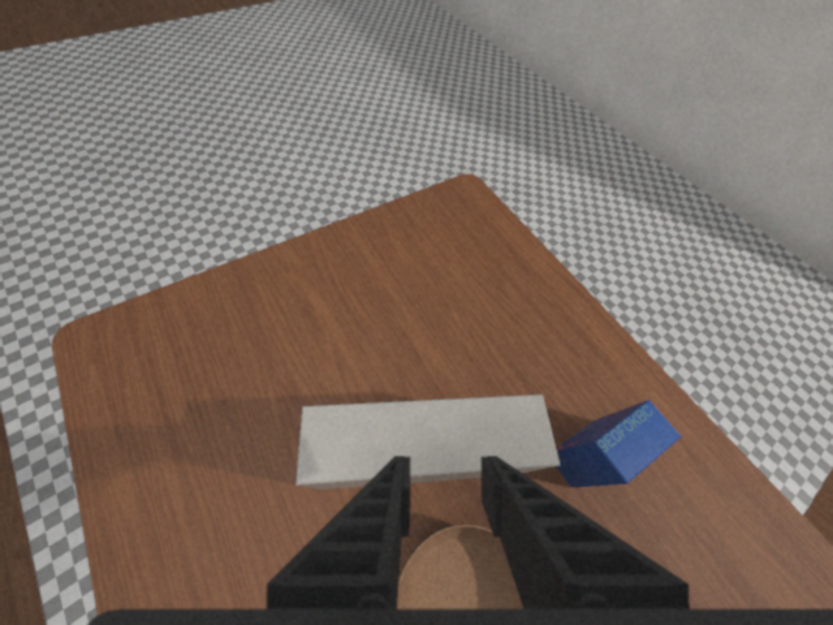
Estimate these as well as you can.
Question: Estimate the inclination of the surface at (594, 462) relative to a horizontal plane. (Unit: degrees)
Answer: 90°

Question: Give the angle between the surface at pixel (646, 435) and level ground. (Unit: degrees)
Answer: 0°

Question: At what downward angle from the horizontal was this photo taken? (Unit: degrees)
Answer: 61°

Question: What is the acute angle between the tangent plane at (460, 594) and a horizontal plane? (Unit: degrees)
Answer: 0°

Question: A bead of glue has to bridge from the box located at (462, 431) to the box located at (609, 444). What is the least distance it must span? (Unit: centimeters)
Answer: 3.3 cm

